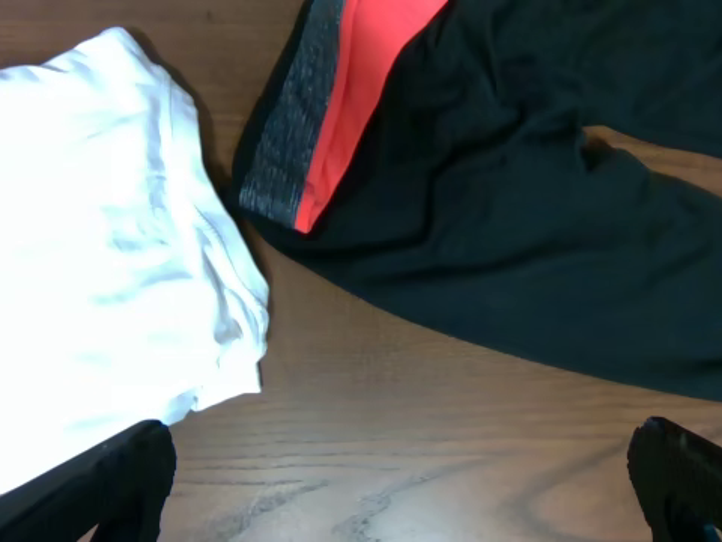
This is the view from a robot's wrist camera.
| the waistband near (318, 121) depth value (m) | 0.335 |
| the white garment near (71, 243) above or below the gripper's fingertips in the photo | above |
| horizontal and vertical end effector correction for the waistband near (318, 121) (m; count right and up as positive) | [-0.059, 0.017] |
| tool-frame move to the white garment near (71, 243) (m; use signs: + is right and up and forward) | [-0.172, -0.025, 0.161] |
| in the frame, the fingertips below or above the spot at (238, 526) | above |
